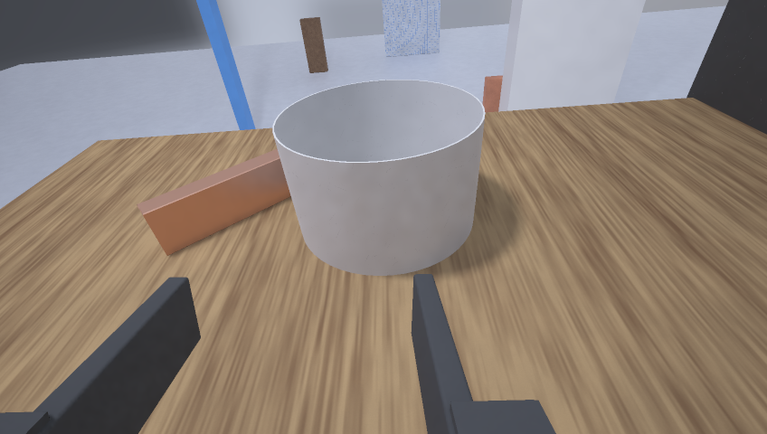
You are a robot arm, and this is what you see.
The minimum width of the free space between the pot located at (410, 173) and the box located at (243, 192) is 17 millimetres.
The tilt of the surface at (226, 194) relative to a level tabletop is 90°.
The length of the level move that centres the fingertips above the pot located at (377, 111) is 239 millimetres.
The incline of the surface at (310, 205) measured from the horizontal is 89°.
